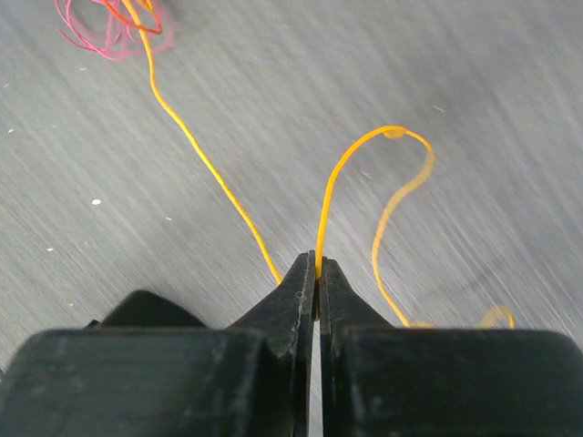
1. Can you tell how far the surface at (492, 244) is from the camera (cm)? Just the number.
26.8
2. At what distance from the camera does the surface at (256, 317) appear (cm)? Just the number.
8.8
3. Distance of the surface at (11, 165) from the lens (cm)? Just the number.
32.1
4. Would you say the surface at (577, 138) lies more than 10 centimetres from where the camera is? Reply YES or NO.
YES.
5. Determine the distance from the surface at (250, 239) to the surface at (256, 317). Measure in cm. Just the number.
21.4
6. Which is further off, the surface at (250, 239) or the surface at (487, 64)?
surface at (250, 239)
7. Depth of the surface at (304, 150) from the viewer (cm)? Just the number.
27.6
